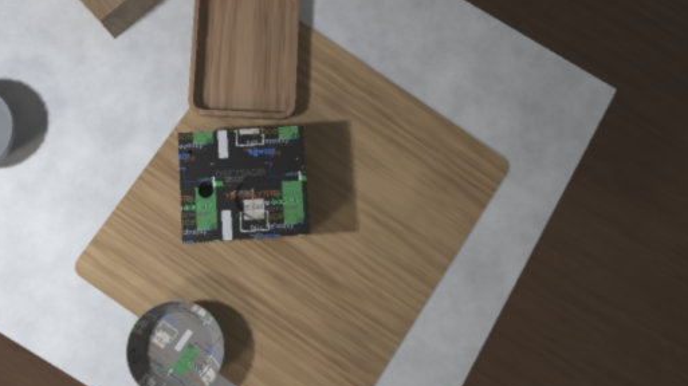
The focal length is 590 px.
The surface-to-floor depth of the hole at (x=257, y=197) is 4 millimeters.
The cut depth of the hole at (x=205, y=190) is 29 millimeters.
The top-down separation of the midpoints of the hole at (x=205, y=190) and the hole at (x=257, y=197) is 60 millimeters.
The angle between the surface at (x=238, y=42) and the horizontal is 0 deg.
